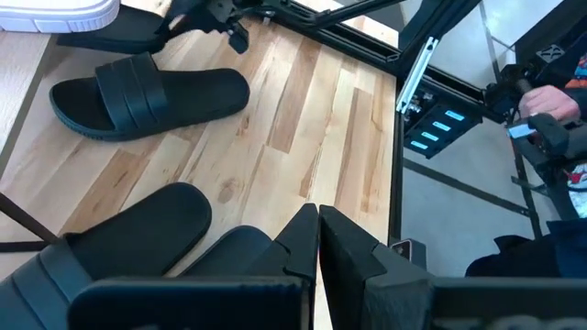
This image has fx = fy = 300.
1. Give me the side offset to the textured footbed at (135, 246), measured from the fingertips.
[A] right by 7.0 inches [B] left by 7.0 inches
B
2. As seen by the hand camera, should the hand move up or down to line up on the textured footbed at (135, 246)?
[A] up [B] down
B
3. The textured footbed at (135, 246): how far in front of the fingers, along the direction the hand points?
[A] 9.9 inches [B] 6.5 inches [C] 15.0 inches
B
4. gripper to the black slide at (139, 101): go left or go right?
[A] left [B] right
A
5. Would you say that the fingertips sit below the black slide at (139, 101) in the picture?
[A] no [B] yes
B
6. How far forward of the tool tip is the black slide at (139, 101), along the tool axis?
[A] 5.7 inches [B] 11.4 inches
B
